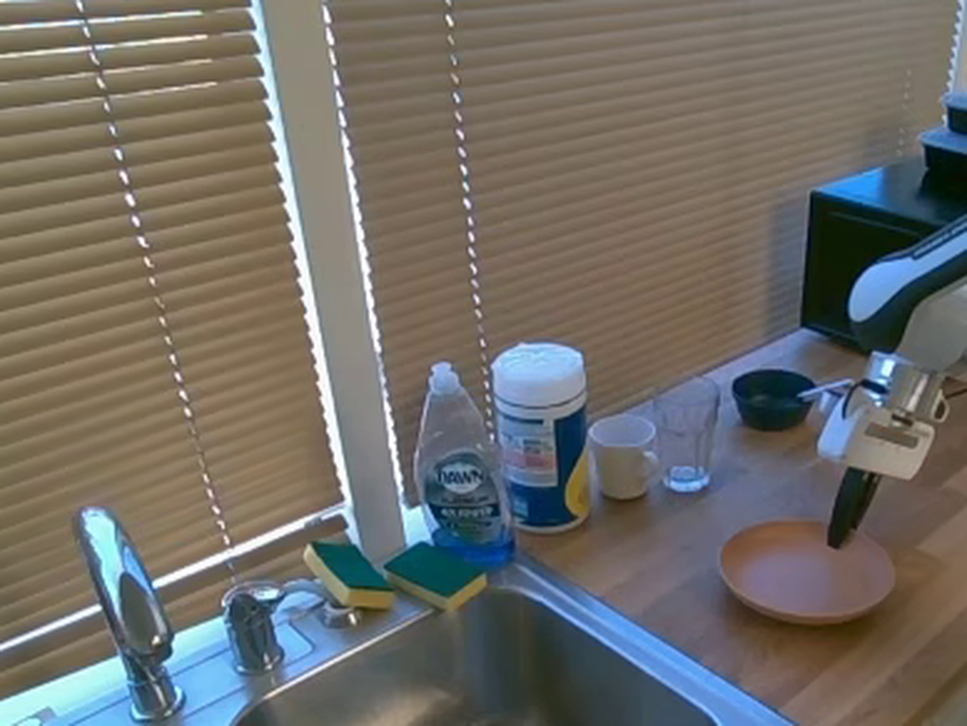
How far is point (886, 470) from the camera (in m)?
1.163
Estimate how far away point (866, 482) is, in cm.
115.4
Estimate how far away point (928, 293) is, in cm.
95.1
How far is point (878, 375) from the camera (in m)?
1.119
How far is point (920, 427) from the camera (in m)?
1.166
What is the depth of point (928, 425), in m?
1.176
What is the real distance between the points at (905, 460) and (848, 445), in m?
0.144
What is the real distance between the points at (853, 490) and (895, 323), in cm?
23.4
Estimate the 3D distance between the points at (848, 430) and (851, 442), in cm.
1.6
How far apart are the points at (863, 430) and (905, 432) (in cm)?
9.9
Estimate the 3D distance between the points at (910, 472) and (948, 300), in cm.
27.5
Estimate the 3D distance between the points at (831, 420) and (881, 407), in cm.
6.1
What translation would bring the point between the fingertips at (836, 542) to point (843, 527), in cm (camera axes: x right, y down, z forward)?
0.5, -1.9, -1.6
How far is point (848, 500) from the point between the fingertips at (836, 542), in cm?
5.7
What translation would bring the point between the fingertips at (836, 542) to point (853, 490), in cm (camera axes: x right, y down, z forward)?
1.4, -6.2, -2.9
